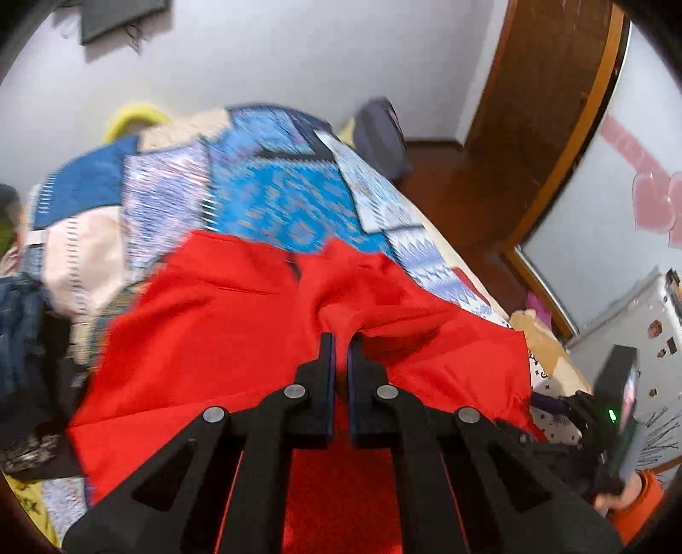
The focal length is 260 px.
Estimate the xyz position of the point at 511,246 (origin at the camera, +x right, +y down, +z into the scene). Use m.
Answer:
(0.782, -0.126, 1.027)

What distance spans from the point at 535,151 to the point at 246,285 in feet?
5.748

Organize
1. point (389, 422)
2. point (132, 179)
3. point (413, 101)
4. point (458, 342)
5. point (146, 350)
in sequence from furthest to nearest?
point (413, 101)
point (132, 179)
point (458, 342)
point (146, 350)
point (389, 422)

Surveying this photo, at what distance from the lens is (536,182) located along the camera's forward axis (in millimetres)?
1229

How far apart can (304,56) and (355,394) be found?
4.283ft

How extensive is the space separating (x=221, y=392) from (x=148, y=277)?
0.161m

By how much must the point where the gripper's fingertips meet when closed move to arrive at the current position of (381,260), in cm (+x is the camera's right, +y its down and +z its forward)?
(4.4, -5.1, 16.1)

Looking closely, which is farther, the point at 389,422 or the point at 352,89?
the point at 352,89

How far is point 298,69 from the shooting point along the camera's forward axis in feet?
3.001

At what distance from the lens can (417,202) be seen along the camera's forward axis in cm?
127.1

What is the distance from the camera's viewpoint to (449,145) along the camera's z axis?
5.742 ft

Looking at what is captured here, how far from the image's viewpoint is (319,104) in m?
1.116

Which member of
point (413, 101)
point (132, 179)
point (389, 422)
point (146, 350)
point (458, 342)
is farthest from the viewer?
point (413, 101)

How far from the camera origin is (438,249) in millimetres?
414

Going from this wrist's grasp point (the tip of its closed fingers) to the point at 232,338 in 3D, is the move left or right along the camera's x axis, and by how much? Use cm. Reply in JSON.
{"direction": "left", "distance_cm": 9.4}

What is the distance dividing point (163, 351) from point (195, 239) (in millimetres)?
119

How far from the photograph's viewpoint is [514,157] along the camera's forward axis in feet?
4.325

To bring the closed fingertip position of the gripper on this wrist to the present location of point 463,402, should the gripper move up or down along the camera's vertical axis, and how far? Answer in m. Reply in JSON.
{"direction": "down", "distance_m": 0.086}

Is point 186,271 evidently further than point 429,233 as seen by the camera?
No

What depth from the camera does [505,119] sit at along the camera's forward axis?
1.251 meters

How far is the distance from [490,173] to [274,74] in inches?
59.95

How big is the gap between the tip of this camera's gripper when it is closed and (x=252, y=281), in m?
0.137

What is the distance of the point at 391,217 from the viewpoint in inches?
16.34

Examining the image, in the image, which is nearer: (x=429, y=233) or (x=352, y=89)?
(x=429, y=233)

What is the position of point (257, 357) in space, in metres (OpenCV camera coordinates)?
(-0.070, 0.068, 0.197)

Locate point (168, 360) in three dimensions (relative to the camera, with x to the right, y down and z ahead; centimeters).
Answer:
(-14.9, 7.4, 17.7)

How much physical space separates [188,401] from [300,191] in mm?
303
